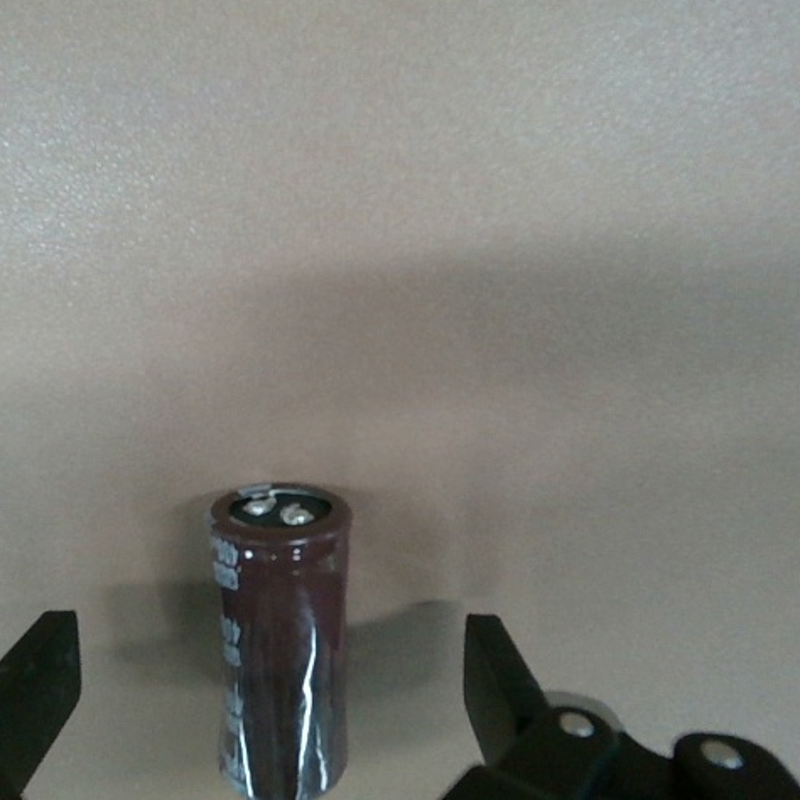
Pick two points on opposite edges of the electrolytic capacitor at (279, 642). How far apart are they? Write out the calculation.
Actual span ~ 2.5 cm
Edge pixels: (225, 642), (345, 642)
Apparent span = 345 - 225 = 120 px
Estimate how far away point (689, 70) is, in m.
0.127
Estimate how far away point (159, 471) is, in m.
0.148
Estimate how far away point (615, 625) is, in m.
0.153
